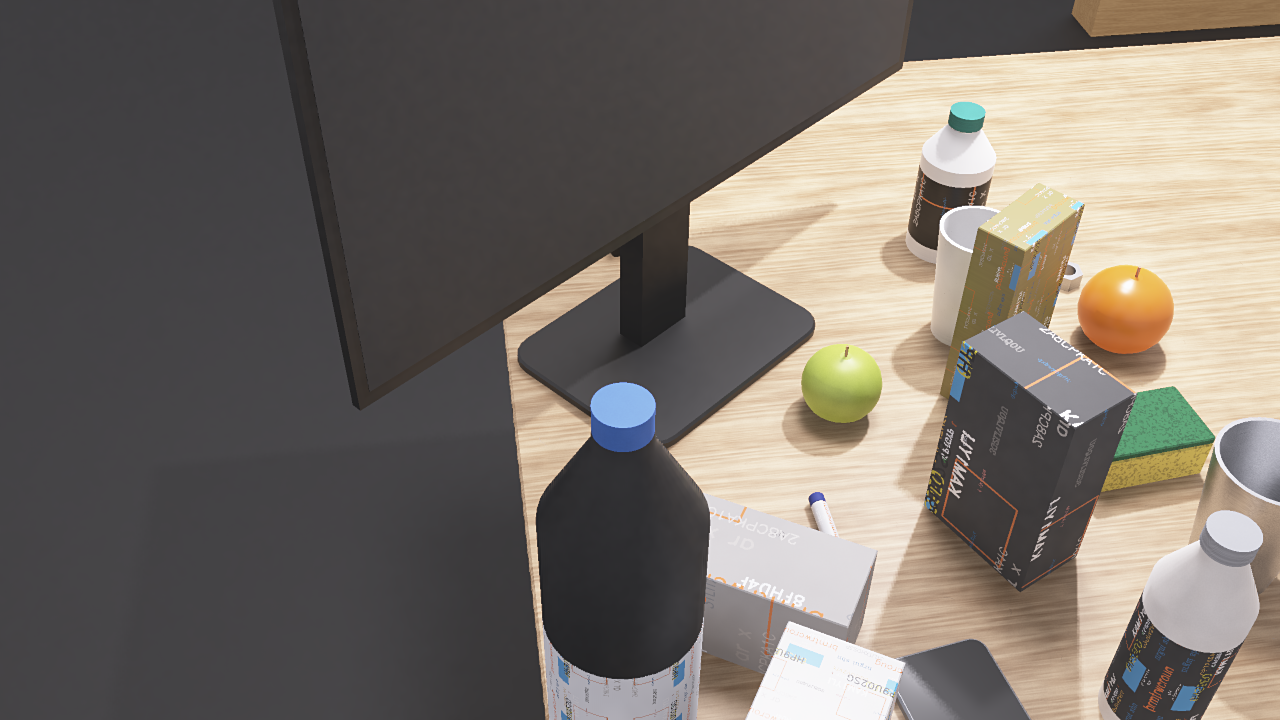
Question: How far from the camera would you say the box at column 1025, row 447 is? In cm, please.
Answer: It's about 83.6 cm away.

Question: Pick the farther one: the spot at column 1157, row 437 or the spot at column 771, row 538.
Answer: My answer is the spot at column 1157, row 437.

Question: Is the bottle at column 950, row 176 further back in the scene than the spot at column 204, row 53?
Answer: no

